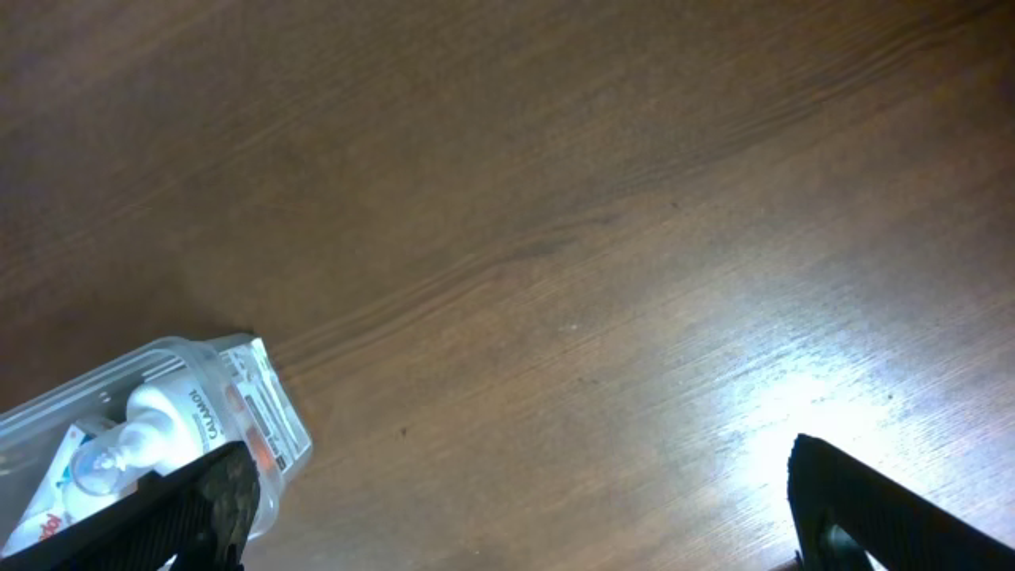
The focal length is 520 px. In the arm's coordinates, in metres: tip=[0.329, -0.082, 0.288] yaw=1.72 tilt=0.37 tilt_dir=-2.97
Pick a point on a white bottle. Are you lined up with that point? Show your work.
White bottle: pixel (170, 433)
Spot straight below the gripper: (509, 308)
Error right in the picture ≈ -0.198 m
Error up in the picture ≈ -0.064 m
Picture right, in the arm's axes = (cos(yaw), sin(yaw)) = (cos(1.72), sin(1.72)) = (-0.149, 0.989)
Picture up, in the arm's axes = (-sin(yaw), cos(yaw)) = (-0.989, -0.149)
Move = error right × picture right + error up × picture up = -0.198 × (-0.149, 0.989) + (-0.064) × (-0.989, -0.149) = (0.093, -0.186) m
Target = tip + move = (0.329, -0.082) + (0.093, -0.186) = (0.422, -0.268) m
Length of the move = √(0.093² + (-0.186)²) = 0.208 m
Lined up (within 0.02 m)? 0.208 ≥ 0.02, so no
